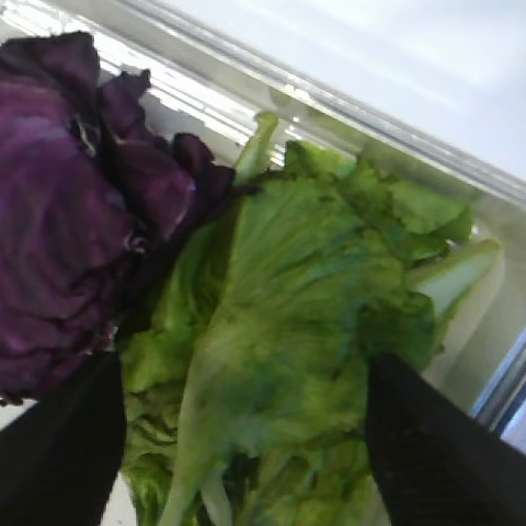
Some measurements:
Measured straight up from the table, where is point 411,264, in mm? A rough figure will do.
It's 17mm up.

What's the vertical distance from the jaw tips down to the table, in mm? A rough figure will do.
The tips are 60mm up.

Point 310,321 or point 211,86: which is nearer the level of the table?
Point 211,86 is lower.

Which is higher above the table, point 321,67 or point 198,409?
It's point 198,409.

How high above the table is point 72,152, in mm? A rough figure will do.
It's 40mm up.

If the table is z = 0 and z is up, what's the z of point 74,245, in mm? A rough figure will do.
It's 46mm up.

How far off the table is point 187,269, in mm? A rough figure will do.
Its height is 24mm.

